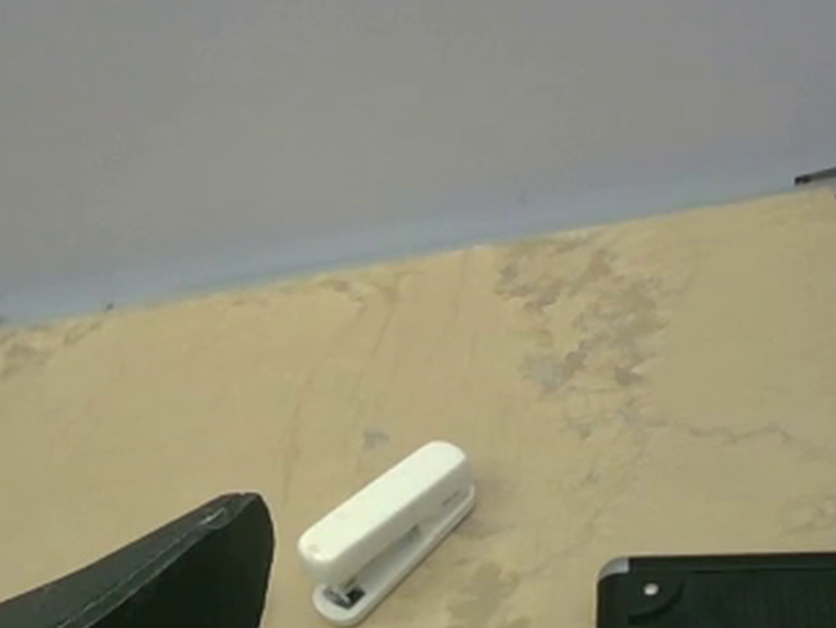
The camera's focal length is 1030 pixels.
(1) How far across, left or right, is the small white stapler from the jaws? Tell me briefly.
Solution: Close to 87mm to the left.
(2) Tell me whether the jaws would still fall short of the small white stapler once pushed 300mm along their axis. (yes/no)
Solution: No
